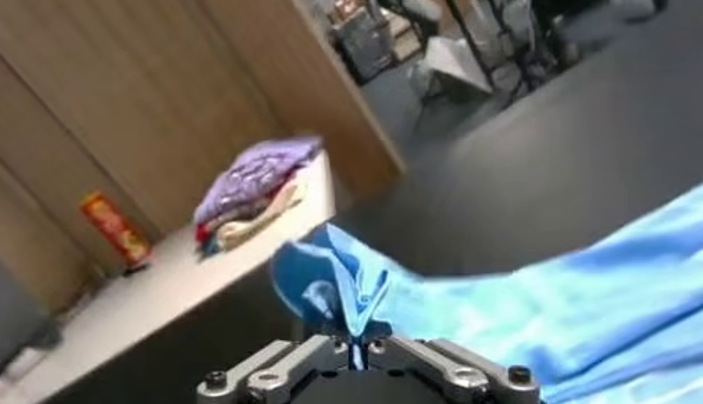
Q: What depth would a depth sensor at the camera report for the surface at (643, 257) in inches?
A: 10.9 inches
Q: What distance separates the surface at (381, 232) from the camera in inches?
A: 19.9 inches
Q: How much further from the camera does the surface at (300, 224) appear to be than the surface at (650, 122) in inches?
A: 12.1 inches
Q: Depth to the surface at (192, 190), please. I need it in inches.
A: 52.7 inches
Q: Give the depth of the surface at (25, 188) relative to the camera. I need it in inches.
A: 59.0 inches
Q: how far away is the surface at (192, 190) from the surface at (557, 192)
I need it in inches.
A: 45.2 inches
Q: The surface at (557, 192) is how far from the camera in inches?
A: 15.1 inches
